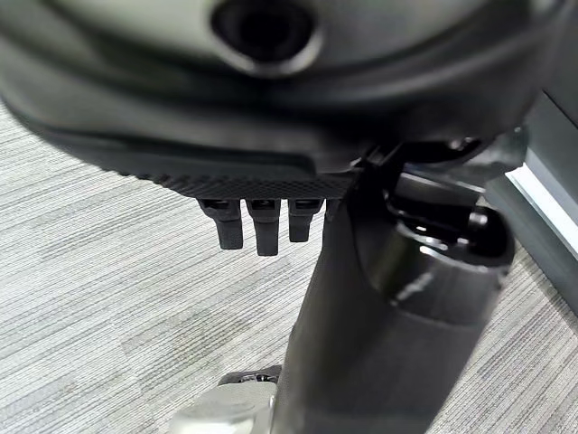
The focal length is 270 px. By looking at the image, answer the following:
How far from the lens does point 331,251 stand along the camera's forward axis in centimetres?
7.3

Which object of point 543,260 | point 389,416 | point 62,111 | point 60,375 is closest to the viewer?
point 62,111

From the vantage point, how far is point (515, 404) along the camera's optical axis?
2.194 ft

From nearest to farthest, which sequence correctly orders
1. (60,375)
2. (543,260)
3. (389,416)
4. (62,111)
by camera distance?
(62,111)
(389,416)
(60,375)
(543,260)

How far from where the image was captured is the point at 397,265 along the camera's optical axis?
0.058m

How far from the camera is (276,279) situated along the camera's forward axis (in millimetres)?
620

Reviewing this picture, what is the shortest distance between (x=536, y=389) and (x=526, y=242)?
37.4 cm

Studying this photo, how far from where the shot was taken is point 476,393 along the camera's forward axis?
660 mm

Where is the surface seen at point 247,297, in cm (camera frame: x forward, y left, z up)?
(60.1, 11.9, -15.4)

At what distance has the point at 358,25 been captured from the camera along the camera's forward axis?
4.4cm

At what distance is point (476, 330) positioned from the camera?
61mm

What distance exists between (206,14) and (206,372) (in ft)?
2.043

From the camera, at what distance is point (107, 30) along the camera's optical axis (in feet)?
0.148

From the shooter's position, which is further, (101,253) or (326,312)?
(101,253)

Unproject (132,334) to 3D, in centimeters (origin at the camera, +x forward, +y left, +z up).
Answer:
(54.4, 33.6, -21.1)

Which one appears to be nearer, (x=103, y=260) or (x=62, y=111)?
(x=62, y=111)

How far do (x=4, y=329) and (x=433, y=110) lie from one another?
0.773m

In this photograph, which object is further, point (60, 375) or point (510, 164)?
point (60, 375)

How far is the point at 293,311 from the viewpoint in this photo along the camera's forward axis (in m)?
0.602

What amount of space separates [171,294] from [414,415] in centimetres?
59.8

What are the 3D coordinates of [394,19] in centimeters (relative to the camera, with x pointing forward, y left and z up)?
(4.3, -1.4, 3.2)

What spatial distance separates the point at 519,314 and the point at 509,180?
1.204 ft

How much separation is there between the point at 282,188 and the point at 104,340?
0.630 metres
